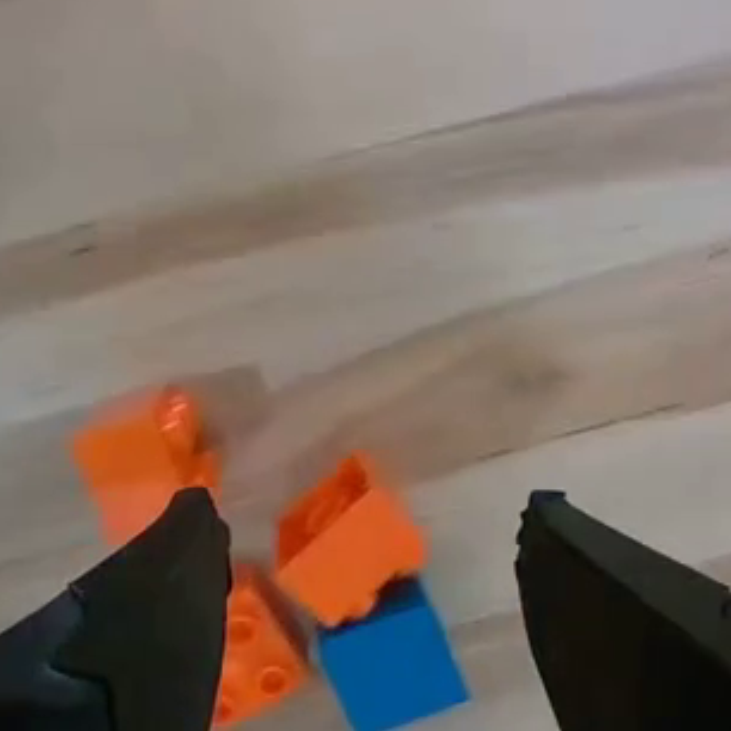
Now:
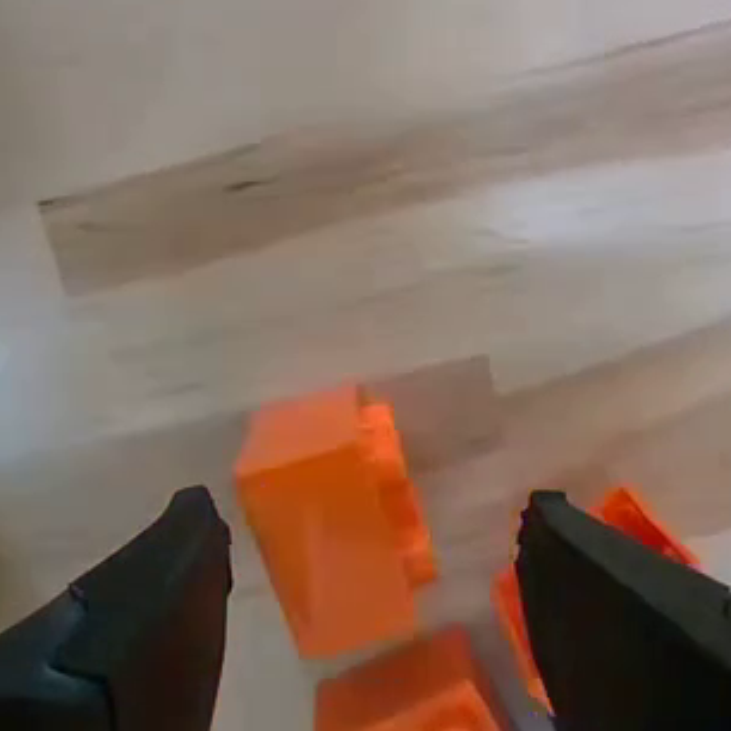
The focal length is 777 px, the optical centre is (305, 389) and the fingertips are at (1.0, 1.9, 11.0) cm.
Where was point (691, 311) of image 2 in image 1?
[395, 327]
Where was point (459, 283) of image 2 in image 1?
[239, 311]
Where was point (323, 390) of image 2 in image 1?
[148, 389]
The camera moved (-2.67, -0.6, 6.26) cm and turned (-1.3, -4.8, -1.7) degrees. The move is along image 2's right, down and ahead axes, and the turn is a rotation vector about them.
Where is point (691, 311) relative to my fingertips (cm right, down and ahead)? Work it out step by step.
Same point in image 1: (395, 327)
Lens distortion: small
Corrected for the turn = (395, 327) rotated by (1.3, 4.8, 1.7) degrees = (464, 312)
Shift in x = 464 − 691 = -227 px
Pixels from centre = 464 − 305 = 159 px
Depth = (focal length × move right − pixels from centre × move ahead) / shift = (777 × (-2.67) − 159 × 6.26) / (-227) = (-2074.59 − 995.34) / (-227) = -3069.93 / (-227) = 13.5 cm
Right of the camera = (x − centre x) × depth / focal length = (691 − 305) × 13.5 / 777 = 6.7 cm
Down from the camera = (y − centre y) × depth / focal length = (311 − 389) × 13.5 / 777 = -1.4 cm
From the fingertips = (right, down, depth) − fingertips = (6.7, -1.4, 13.5) − (1.0, 1.9, 11.0) = (5.7, -3.3, 2.5) cm
Between the fingers? no
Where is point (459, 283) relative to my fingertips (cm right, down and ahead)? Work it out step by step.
Same point in image 1: (239, 311)
Lens distortion: small
Corrected for the turn = (239, 311) rotated by (1.3, 4.8, 1.7) degrees = (307, 292)
Shift in x = 307 − 459 = -152 px
Pixels from centre = 307 − 305 = 2 px
Depth = (focal length × move right − pixels from centre × move ahead) / shift = (777 × (-2.67) − 2 × 6.26) / (-152) = (-2074.59 − 12.52) / (-152) = -2087.11 / (-152) = 13.7 cm
Right of the camera = (x − centre x) × depth / focal length = (459 − 305) × 13.7 / 777 = 2.7 cm
Down from the camera = (y − centre y) × depth / focal length = (283 − 389) × 13.7 / 777 = -1.9 cm
From the fingertips = (right, down, depth) − fingertips = (2.7, -1.9, 13.7) − (1.0, 1.9, 11.0) = (1.7, -3.8, 2.7) cm
Between the fingers? no
